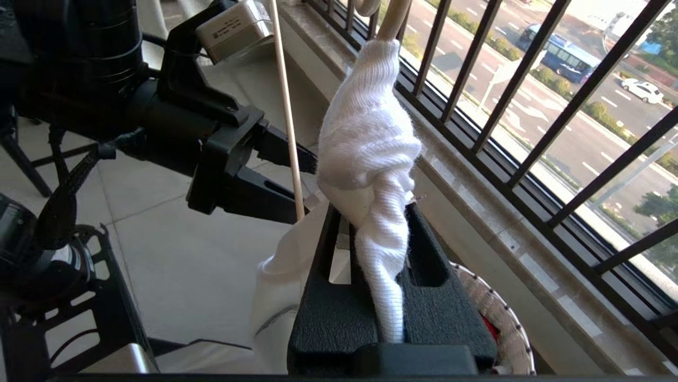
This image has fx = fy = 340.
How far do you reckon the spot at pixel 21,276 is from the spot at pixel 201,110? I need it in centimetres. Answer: 40.6 centimetres
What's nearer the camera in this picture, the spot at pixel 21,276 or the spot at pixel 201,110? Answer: the spot at pixel 201,110
